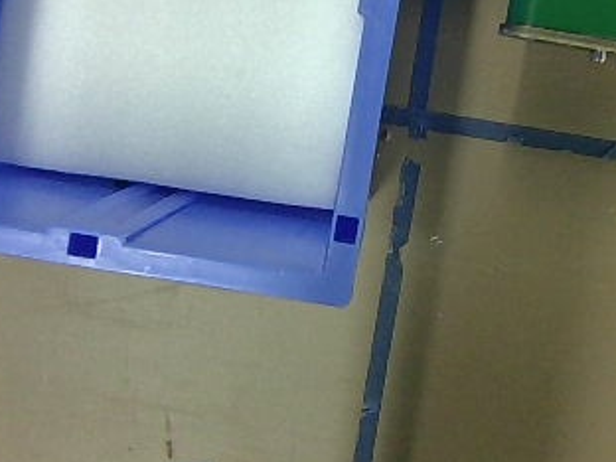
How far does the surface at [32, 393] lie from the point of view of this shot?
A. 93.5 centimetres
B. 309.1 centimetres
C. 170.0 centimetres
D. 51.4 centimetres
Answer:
D
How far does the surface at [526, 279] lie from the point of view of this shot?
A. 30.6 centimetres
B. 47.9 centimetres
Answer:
B
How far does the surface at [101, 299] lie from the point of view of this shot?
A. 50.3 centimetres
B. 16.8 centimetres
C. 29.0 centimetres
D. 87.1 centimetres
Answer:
A
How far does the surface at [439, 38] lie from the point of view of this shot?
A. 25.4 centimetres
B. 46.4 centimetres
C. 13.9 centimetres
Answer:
B
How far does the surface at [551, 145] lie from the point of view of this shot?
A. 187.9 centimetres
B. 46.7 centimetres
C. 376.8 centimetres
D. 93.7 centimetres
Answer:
B
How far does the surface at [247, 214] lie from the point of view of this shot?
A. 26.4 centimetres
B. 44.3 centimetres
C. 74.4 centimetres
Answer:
B
